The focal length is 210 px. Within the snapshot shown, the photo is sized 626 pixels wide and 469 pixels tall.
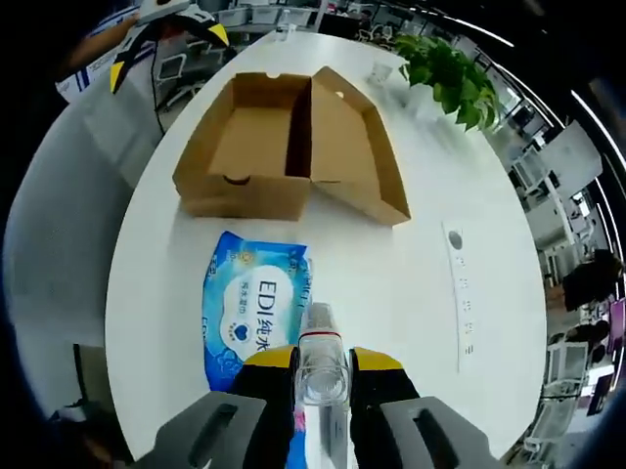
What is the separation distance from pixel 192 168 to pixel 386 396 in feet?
0.955

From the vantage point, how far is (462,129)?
23.91 inches

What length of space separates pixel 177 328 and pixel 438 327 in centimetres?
37.3

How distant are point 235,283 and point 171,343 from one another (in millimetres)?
124

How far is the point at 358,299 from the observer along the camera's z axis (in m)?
0.265

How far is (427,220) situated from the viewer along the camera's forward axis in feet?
1.133

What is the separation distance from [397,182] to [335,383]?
0.986ft

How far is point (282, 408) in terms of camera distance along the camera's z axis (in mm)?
55

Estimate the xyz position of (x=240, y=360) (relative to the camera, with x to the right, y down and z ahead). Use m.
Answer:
(-0.084, 0.111, 0.179)

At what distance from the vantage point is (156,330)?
185mm

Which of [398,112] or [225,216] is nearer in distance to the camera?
[225,216]

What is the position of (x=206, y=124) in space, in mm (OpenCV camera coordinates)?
(-166, -182, 222)

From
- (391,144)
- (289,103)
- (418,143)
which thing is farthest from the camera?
(418,143)

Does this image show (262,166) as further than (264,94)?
No

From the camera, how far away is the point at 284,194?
0.219 metres

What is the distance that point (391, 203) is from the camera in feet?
0.999

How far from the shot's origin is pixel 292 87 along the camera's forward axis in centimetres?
31.6

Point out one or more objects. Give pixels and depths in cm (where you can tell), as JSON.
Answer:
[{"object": "socket strip", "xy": [460, 292], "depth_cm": 31.1}, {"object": "grey mesh chair", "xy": [59, 244]}, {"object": "clear plastic bottle", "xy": [321, 363]}, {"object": "brown cardboard shoe box", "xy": [245, 199], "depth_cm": 22.2}, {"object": "potted plant", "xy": [449, 69]}]
